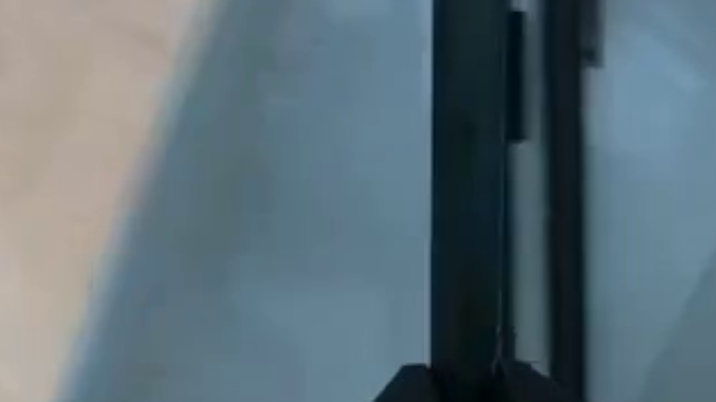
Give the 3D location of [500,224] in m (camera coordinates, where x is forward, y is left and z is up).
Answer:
(0.097, -0.019, -0.003)

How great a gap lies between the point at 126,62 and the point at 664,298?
0.148 meters

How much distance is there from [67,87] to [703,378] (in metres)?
0.180

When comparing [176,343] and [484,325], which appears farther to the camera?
[176,343]

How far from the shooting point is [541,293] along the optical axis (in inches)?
7.28

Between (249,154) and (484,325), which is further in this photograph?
(249,154)

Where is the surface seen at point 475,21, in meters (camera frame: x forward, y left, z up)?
(0.095, -0.015, 0.022)

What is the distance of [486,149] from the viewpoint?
0.311ft

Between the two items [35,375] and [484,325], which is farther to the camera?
[35,375]

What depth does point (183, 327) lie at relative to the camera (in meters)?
0.189

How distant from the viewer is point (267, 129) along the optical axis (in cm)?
18.3

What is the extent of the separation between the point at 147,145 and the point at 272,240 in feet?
0.125

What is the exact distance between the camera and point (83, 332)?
0.189 metres

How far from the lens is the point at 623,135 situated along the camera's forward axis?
18.2 cm

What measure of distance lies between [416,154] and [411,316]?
0.137ft

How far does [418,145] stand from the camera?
184 millimetres

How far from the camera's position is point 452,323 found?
0.310ft
